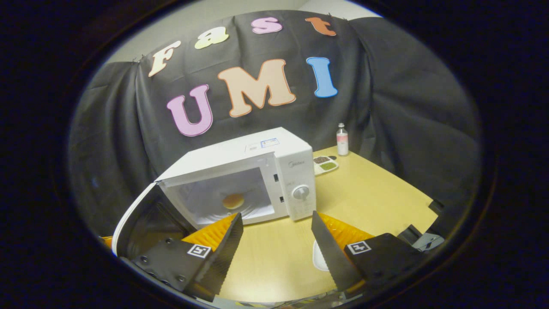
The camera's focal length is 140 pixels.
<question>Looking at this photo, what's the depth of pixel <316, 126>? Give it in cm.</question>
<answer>~73.9 cm</answer>
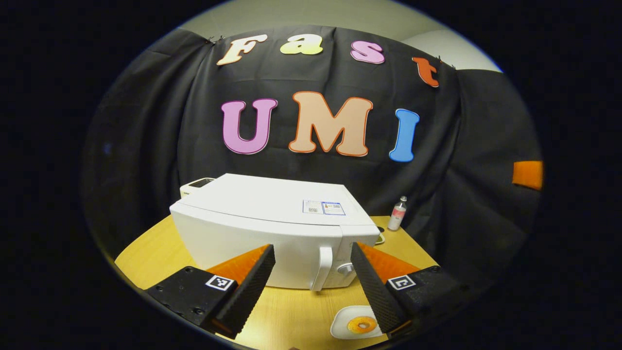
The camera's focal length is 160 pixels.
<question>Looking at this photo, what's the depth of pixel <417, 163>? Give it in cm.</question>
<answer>~61.9 cm</answer>
